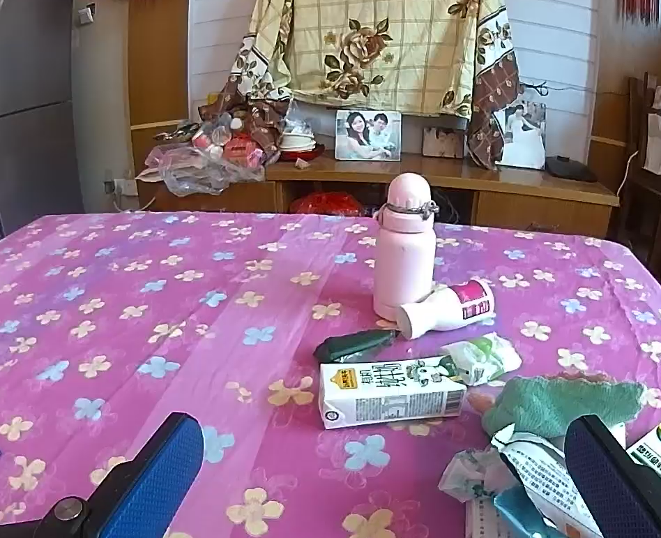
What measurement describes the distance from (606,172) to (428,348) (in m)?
1.600

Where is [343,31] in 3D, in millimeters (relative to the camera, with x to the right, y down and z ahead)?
(24, -902, 1454)

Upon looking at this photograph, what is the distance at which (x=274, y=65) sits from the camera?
5.003ft

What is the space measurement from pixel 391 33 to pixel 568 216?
36.97 inches

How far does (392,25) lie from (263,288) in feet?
4.211

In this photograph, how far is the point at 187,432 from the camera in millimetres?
105

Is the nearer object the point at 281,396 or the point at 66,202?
the point at 281,396

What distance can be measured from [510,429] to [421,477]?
0.257 ft

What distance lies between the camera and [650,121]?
4.143 ft

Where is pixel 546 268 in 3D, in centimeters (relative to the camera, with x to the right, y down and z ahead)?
(34.5, -0.5, 63.0)

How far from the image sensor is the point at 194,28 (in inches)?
64.17

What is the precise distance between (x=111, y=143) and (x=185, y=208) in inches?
31.35

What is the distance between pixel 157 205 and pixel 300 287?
4.080ft

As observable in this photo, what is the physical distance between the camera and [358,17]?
142.0cm

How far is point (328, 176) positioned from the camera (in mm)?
1494

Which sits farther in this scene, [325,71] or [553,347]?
[325,71]

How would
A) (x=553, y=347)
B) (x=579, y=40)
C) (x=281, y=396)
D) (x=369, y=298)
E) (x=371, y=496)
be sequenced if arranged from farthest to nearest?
1. (x=579, y=40)
2. (x=369, y=298)
3. (x=553, y=347)
4. (x=281, y=396)
5. (x=371, y=496)

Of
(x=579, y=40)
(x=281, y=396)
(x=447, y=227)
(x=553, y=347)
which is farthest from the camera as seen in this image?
(x=579, y=40)

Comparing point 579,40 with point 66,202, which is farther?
point 66,202

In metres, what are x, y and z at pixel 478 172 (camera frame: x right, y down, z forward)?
(0.538, -0.366, 1.496)

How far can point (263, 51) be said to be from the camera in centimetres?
144.9

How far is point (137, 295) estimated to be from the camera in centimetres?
57.7

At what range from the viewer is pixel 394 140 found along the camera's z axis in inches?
62.70
